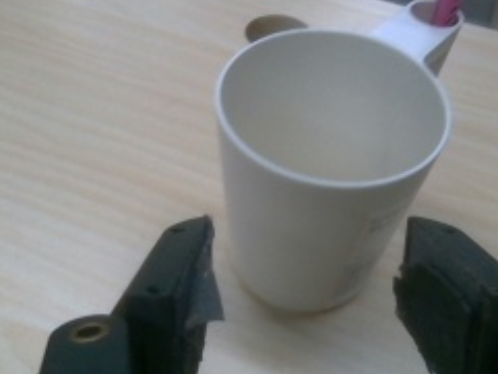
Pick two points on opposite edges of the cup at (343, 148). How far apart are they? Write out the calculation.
Real span ≈ 10.3 cm
Opposite edges: (332, 29), (357, 292)
Apparent span = √((357 − 332)² + (292 − 29)²) = 264 px
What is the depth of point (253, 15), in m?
0.341
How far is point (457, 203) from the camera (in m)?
0.245
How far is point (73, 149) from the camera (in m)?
0.253
